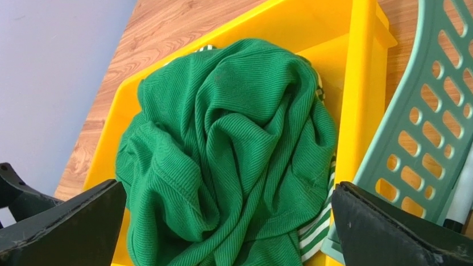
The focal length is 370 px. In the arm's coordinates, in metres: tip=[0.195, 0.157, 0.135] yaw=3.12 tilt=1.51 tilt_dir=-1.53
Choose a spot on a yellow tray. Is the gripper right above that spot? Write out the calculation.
Yellow tray: at (324, 20)
Where the gripper would land: (374, 259)
Error right in the picture ≈ 0.016 m (measured parallel to the ground, though from here the point appears left of the landing spot)
Error up in the picture ≈ 0.191 m
Picture right, in the arm's axes = (cos(yaw), sin(yaw)) = (cos(3.12), sin(3.12)) = (-1.000, 0.022)
Picture up, in the arm's axes = (-sin(yaw), cos(yaw)) = (-0.022, -1.000)
Move = error right · picture right + error up · picture up = 0.016 · (-1.000, 0.022) + 0.191 · (-0.022, -1.000) = (-0.020, -0.191) m
Goal = tip + move = (0.195, 0.157) + (-0.020, -0.191) = (0.175, -0.034) m
Distance to move = √((-0.020)² + (-0.191)²) = 0.192 m
Lined up (within 0.02 m)? 0.192 ≥ 0.02, so no
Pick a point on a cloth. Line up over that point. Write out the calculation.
Cloth: at (228, 142)
Where the gripper would land: (374, 259)
Error right in the picture ≈ -0.057 m
Error up in the picture ≈ 0.081 m
Picture right, in the arm's axes = (cos(yaw), sin(yaw)) = (cos(3.12), sin(3.12)) = (-1.000, 0.022)
Picture up, in the arm's axes = (-sin(yaw), cos(yaw)) = (-0.022, -1.000)
Move = error right · picture right + error up · picture up = -0.057 · (-1.000, 0.022) + 0.081 · (-0.022, -1.000) = (0.055, -0.082) m
Goal = tip + move = (0.195, 0.157) + (0.055, -0.082) = (0.250, 0.075) m
Distance to move = √(0.055² + (-0.082)²) = 0.099 m
Lined up before moving (within 0.02 m)? 0.099 ≥ 0.02, so no
